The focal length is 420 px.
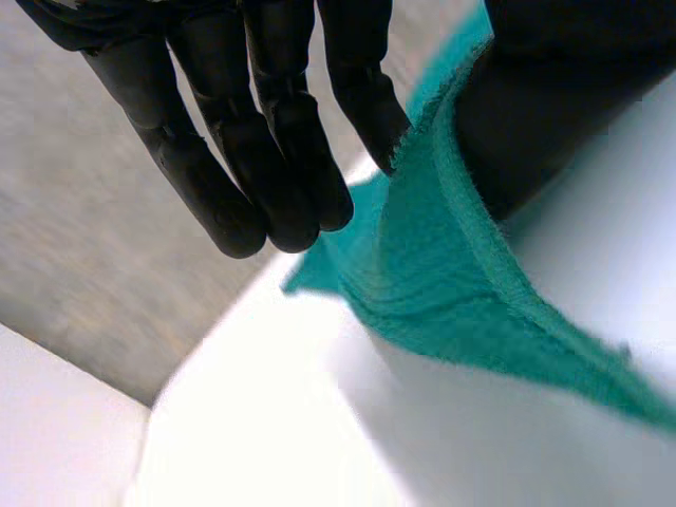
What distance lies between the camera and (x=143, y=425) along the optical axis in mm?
500

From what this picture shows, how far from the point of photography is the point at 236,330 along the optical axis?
0.485 meters

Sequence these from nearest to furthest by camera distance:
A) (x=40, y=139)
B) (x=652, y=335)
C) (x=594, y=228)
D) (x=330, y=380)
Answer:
(x=652, y=335), (x=594, y=228), (x=330, y=380), (x=40, y=139)

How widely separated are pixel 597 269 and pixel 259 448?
260 mm

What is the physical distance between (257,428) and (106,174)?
347mm

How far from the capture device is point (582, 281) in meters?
0.214

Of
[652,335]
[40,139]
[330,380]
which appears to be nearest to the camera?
[652,335]

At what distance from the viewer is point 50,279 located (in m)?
0.486

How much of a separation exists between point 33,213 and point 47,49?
18.0cm

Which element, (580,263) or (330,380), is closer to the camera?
(580,263)

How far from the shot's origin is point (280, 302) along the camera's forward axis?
45.1 cm

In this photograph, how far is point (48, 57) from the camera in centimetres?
44.3

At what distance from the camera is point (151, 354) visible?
54.0 centimetres

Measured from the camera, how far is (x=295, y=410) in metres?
0.316

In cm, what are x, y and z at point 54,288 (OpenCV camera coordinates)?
(-33.9, 3.8, 48.9)

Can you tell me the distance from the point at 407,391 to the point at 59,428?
1.234 ft

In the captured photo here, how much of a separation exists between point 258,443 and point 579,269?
0.255 m

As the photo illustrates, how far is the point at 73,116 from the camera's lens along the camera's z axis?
0.461m

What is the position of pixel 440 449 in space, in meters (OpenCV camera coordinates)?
(0.055, 0.104, 0.223)

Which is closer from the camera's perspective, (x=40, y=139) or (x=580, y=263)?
(x=580, y=263)

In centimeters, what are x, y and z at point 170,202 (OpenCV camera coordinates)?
(-20.8, -6.8, 51.0)

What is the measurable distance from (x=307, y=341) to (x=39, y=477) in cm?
26.8

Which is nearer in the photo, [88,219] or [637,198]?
[637,198]
